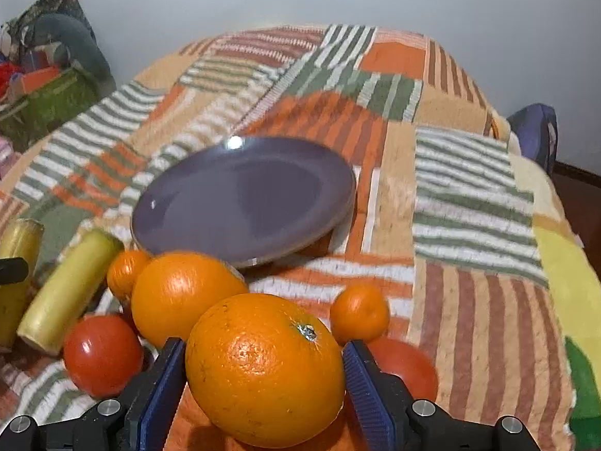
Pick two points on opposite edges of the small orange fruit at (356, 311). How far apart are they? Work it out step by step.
True size ≈ 3.3 cm
Edges: (329, 316), (388, 306)
Apparent size = √((388 - 329)² + (316 - 306)²) = 60 px
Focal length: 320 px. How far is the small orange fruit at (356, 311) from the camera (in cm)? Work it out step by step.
Distance from the camera = focal length · true size / apparent size = 320 · 3.3 / 60 = 17.6 cm
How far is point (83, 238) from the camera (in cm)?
22.4
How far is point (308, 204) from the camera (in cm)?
25.2
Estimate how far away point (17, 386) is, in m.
0.16
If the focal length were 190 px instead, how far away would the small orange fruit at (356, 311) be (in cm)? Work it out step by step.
Distance from the camera = focal length · true size / apparent size = 190 · 3.3 / 60 = 10.4 cm
